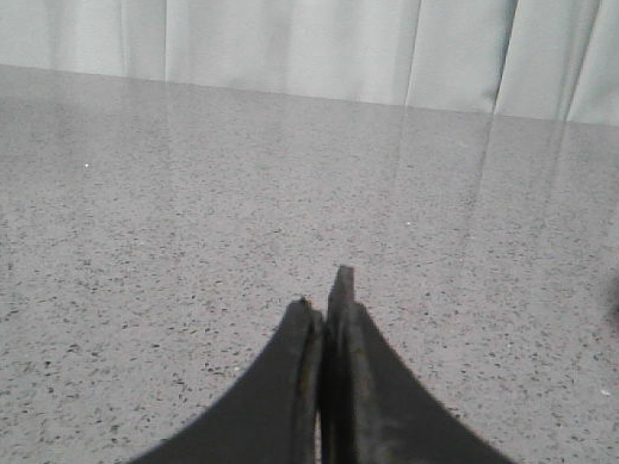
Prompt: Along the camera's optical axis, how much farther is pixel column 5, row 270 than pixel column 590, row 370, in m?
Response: ~0.047 m

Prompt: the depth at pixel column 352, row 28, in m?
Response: ~0.729 m

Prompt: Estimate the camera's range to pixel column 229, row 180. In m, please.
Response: ~0.459 m

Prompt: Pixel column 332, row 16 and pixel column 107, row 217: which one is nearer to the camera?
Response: pixel column 107, row 217

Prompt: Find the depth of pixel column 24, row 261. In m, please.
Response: ~0.323 m

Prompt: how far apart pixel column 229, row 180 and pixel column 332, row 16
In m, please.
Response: ~0.363 m

